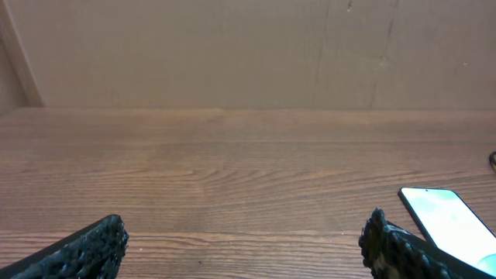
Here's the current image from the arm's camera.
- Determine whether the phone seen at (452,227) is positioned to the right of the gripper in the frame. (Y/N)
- Y.
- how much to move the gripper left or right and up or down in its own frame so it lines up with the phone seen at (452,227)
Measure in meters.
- Right by 0.244 meters / down by 0.153 meters.
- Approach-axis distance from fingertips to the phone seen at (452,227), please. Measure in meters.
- 0.151 meters.
